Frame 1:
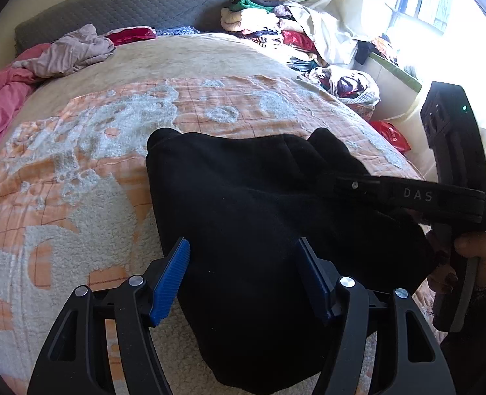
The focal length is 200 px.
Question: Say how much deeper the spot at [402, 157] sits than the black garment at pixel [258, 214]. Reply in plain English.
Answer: Estimated 23.6 cm.

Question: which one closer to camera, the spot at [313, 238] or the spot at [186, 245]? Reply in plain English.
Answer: the spot at [186, 245]

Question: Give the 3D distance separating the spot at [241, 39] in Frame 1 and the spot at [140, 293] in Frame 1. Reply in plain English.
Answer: They're about 146.3 cm apart.

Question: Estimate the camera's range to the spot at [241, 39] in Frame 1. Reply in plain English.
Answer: The spot at [241, 39] in Frame 1 sits about 104.2 cm away.

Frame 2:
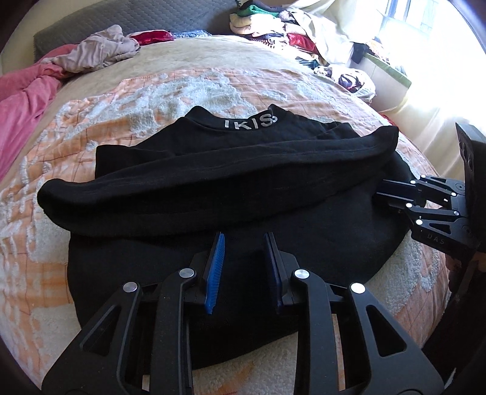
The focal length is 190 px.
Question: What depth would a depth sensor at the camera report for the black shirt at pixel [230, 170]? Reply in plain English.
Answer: Close to 13.5 cm.

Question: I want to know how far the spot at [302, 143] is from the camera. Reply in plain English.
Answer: Estimated at 18.5 cm.

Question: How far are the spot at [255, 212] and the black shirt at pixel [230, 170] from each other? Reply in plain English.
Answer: Approximately 3.7 cm.

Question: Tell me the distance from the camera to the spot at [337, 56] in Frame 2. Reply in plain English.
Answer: Estimated at 125.0 cm.

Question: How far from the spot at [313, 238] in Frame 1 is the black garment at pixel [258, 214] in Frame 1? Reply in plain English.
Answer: Straight line: 4.5 cm.

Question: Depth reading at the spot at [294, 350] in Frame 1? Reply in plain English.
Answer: About 8.8 cm.

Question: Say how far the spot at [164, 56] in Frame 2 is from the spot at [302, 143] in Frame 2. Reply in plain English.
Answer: Around 80.8 cm, point to point.

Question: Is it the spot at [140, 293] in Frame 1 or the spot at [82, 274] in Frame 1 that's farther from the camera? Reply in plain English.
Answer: My answer is the spot at [82, 274] in Frame 1.

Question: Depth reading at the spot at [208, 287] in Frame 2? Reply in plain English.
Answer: 7.0 cm from the camera.

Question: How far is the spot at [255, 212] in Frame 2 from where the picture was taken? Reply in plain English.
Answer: I'd say 14.4 cm.

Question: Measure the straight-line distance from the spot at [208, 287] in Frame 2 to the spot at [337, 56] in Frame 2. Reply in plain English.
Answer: It's about 201.4 cm.

